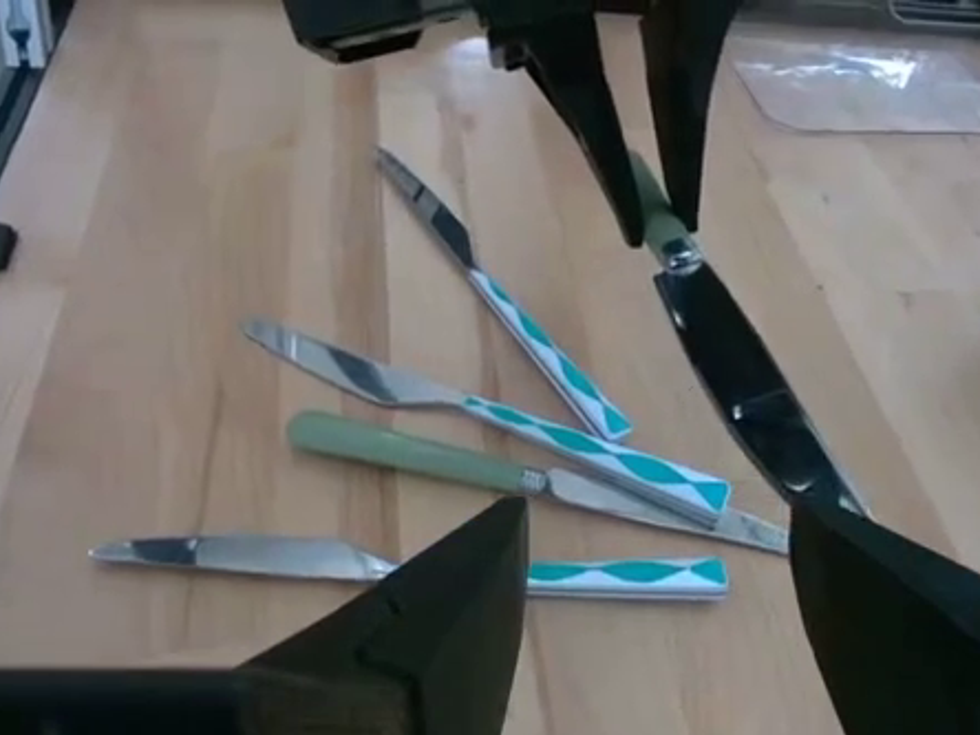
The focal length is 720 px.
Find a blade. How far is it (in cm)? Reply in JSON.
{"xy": [307, 559], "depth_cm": 25.5}
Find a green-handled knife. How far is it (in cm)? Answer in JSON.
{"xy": [327, 433], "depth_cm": 28.0}
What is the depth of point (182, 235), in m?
0.340
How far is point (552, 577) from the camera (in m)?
0.258
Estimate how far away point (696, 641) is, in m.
0.262
